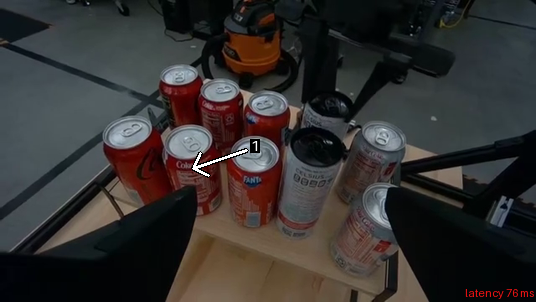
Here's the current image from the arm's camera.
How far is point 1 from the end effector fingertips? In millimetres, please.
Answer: 218
